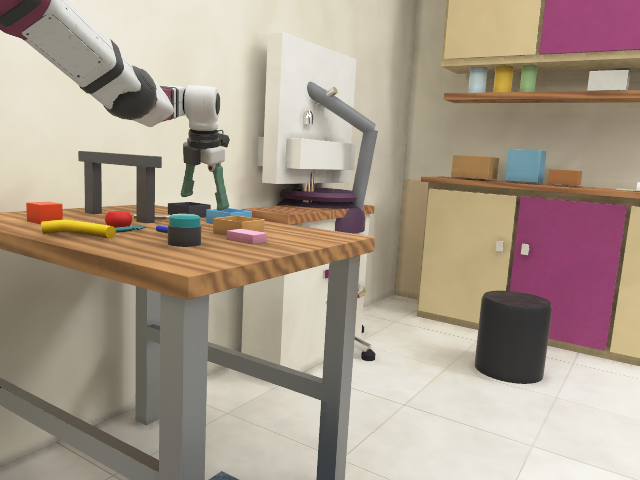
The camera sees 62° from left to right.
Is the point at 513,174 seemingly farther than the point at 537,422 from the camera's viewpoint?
Yes

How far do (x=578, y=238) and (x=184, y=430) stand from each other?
98.40 inches

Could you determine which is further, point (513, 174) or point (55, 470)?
point (513, 174)

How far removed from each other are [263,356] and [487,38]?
7.078 ft

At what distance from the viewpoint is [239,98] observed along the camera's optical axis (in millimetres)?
2272

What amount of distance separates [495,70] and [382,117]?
28.44 inches

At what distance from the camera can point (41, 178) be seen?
159.9cm

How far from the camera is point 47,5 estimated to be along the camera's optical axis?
2.206 ft

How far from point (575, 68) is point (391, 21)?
1.123m

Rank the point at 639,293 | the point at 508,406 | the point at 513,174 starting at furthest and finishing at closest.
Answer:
1. the point at 513,174
2. the point at 639,293
3. the point at 508,406

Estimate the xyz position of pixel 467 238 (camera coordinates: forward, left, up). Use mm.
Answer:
(3144, -873, 9)

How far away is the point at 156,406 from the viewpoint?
6.301 feet

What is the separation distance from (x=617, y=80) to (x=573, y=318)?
1262 mm

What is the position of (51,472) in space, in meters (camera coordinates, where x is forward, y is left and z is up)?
(1.596, 0.806, -0.698)

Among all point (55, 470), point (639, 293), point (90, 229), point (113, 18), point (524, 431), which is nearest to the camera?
point (90, 229)

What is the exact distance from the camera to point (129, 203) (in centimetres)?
187.4

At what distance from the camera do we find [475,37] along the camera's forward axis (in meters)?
3.053

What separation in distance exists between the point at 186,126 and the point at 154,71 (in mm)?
238

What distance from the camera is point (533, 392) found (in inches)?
92.78

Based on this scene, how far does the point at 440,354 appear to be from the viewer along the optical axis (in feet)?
9.045

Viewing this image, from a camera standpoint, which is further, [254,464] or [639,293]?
[639,293]

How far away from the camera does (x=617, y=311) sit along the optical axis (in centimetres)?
275.4

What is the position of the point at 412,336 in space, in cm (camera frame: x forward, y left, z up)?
(301.4, -52.4, -54.7)
